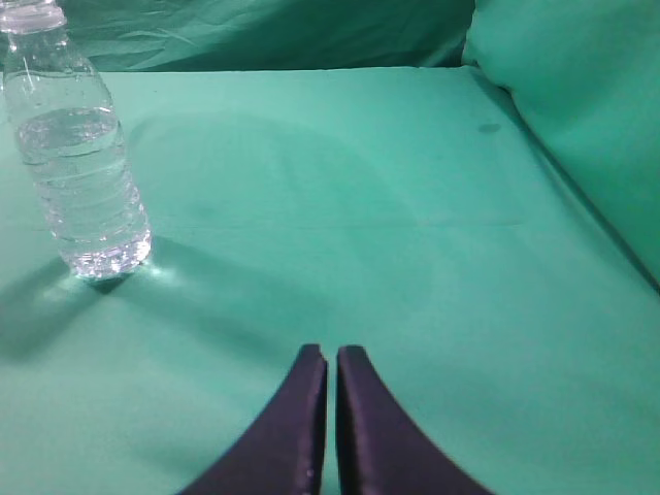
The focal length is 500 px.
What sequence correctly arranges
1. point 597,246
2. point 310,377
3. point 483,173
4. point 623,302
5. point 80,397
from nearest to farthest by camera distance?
point 310,377 → point 80,397 → point 623,302 → point 597,246 → point 483,173

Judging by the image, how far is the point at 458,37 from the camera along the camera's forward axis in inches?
26.06

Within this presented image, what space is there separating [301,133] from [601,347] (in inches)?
13.02

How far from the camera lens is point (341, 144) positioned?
0.487m

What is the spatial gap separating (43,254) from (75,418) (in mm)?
150

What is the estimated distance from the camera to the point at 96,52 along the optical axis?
67.9 centimetres

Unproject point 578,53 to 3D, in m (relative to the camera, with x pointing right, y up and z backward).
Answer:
(0.190, 0.136, -0.395)

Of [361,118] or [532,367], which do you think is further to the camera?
[361,118]

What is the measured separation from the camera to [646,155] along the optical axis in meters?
0.321

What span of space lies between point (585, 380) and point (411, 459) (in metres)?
0.236

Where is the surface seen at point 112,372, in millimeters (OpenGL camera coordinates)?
(-121, -80, -282)

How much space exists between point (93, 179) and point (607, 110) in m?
0.346

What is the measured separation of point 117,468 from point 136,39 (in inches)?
22.94

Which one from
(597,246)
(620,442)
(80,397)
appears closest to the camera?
(620,442)

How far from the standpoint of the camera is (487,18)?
0.582 meters

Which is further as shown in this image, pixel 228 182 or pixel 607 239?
pixel 228 182

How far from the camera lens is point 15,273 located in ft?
1.143

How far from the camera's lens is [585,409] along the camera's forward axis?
0.837ft

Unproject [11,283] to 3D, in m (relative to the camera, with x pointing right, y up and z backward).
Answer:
(-0.214, -0.036, -0.341)

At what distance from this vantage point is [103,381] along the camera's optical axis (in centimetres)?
27.8

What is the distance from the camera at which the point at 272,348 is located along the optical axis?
0.293 m

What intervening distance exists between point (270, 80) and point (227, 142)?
0.528ft

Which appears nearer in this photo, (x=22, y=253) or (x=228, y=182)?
(x=22, y=253)
